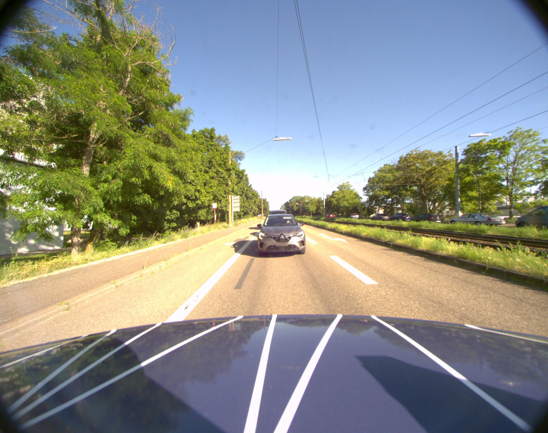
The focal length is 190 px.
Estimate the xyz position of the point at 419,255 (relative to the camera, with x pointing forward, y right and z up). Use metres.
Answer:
(6.74, 5.05, -1.28)

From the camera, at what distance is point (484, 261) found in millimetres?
4945

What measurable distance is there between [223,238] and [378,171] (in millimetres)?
49503

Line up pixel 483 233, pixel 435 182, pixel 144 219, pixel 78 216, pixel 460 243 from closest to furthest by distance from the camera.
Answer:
1. pixel 78 216
2. pixel 460 243
3. pixel 144 219
4. pixel 483 233
5. pixel 435 182

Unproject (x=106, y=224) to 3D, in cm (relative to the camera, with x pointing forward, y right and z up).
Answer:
(796, -699, -22)

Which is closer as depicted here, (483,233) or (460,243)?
(460,243)

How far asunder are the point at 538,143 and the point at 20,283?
44.6m

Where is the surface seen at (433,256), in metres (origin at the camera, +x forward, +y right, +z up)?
(6.34, 5.23, -1.24)

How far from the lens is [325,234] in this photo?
1530 cm

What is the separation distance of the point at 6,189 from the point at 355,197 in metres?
74.0

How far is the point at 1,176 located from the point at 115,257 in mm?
4291

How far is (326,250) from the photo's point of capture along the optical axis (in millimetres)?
8869

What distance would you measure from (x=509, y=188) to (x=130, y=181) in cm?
3989

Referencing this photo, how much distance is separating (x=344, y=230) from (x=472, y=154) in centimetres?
2613

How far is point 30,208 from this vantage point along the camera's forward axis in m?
6.57

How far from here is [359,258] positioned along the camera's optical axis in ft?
23.2

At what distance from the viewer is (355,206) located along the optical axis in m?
65.7

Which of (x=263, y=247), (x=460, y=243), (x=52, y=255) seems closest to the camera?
(x=263, y=247)

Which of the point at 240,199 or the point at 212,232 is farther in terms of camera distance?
the point at 240,199

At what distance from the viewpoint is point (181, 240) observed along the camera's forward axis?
13470 mm

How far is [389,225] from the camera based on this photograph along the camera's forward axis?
21980 millimetres

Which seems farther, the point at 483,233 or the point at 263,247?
the point at 483,233

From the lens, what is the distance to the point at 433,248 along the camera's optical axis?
6.37 meters
